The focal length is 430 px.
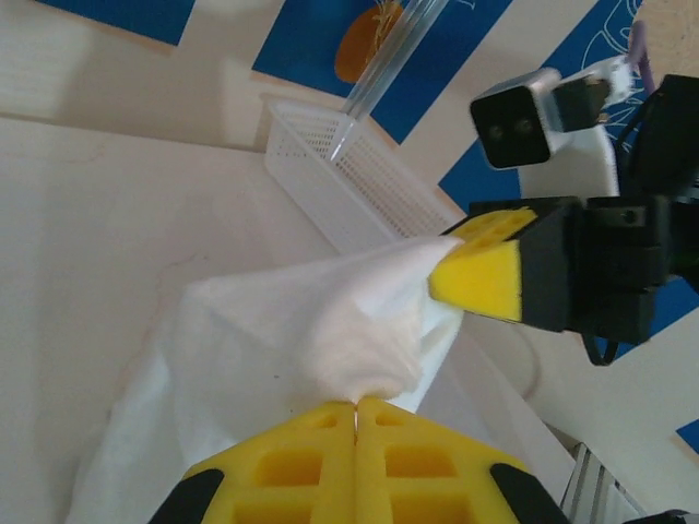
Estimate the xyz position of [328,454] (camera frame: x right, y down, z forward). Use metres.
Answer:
(-0.004, 0.031, 0.070)

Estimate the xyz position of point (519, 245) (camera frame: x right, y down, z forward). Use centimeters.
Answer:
(7.1, -0.7, 17.9)

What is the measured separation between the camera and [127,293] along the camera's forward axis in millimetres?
403

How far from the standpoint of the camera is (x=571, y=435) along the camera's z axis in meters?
0.715

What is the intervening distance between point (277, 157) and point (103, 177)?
270 mm

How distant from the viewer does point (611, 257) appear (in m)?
0.196

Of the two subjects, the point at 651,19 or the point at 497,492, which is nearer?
the point at 497,492

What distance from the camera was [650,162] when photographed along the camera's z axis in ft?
0.787

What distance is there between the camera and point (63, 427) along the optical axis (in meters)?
0.297

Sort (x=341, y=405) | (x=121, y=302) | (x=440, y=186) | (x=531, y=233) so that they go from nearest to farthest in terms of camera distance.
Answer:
(x=341, y=405) → (x=531, y=233) → (x=121, y=302) → (x=440, y=186)

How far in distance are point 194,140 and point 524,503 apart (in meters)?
0.713

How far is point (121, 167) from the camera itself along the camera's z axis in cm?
51.8

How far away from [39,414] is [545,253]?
338 mm

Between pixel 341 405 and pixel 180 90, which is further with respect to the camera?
pixel 180 90

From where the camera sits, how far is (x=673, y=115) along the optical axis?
0.230 m

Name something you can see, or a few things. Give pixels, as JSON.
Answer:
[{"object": "plain white thin t-shirt", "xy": [273, 338]}]

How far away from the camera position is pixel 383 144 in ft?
2.751

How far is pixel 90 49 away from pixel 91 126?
10.1 centimetres
